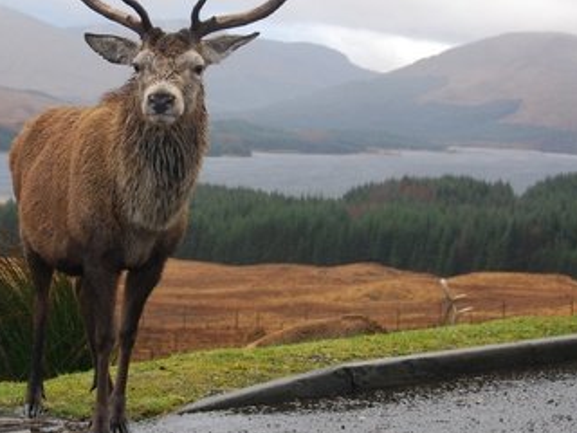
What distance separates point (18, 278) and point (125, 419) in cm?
423

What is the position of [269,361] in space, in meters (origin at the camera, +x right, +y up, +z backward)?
(-0.17, -1.26, -9.03)

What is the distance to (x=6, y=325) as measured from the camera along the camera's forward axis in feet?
33.6

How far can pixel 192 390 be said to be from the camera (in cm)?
804

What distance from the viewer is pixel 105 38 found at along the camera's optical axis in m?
7.03

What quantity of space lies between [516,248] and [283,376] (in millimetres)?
40022

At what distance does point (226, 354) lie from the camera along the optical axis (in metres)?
9.76

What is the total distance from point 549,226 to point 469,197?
1713 cm

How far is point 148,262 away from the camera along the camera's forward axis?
6.89m

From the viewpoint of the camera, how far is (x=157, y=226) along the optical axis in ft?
22.1

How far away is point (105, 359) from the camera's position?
6645 millimetres

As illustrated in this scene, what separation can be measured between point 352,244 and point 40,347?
42.7 metres

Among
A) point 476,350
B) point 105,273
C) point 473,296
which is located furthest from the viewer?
point 473,296

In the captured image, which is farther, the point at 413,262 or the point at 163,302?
the point at 413,262

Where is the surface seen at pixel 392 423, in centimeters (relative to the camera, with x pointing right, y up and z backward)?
(70, -140, -718)

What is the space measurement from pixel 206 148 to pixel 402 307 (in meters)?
21.6

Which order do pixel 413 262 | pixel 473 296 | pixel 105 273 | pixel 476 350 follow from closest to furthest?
pixel 105 273, pixel 476 350, pixel 473 296, pixel 413 262

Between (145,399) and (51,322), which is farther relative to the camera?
(51,322)

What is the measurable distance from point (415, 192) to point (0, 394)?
58300 mm

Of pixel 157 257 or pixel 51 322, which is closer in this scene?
pixel 157 257

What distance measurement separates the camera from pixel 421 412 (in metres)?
7.53

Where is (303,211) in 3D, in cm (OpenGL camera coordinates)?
(76, 24, -5234)

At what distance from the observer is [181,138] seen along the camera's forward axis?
22.4ft
